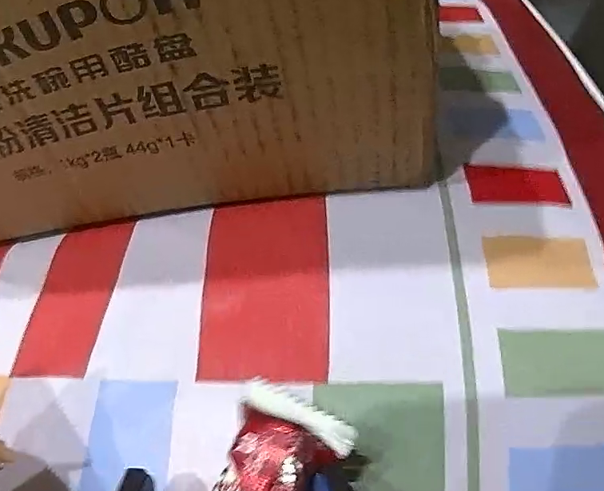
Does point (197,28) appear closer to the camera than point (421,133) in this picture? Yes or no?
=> yes
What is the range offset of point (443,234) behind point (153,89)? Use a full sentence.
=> The distance from the camera to point (443,234) minus the distance to point (153,89) comes out to 27 mm.
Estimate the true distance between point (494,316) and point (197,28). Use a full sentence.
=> Measured point to point, point (494,316) and point (197,28) are 119 mm apart.
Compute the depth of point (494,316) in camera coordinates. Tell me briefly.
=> Point (494,316) has a depth from the camera of 144 mm.
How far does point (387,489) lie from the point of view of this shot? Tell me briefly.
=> The z-distance from the camera to point (387,489) is 116 mm.
